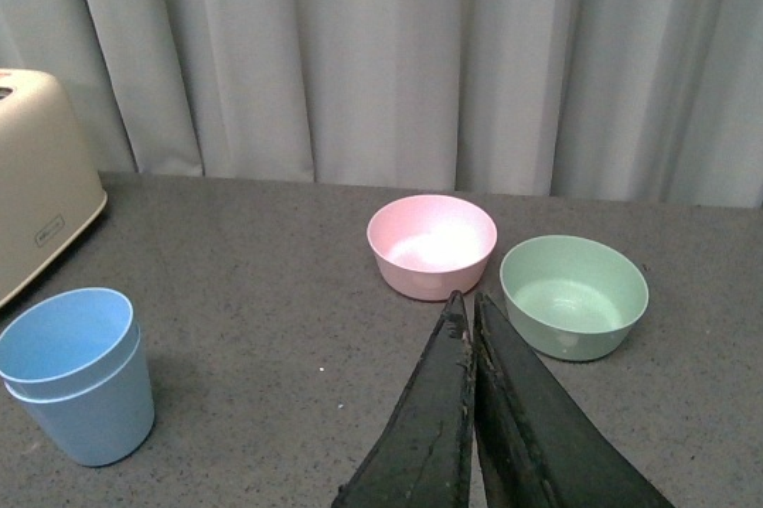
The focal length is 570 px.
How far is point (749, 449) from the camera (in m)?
0.383
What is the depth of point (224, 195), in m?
0.670
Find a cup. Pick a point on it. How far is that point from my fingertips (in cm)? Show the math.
Where the fingertips would meet: pixel (451, 306), depth ≈ 10.0 cm
Cup: pixel (71, 355), depth ≈ 37.3 cm
Ahead = object depth − fingertip depth = 37.3 − 10.0 = 27.3 cm
Right of the fingertips ≈ -23.2 cm
Down from the fingertips ≈ 9.5 cm
Total distance = √(ahead² + right² + down²) = √(27.3² + (-23.2)² + 9.5²) = 37.1 cm
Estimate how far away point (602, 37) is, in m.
0.604
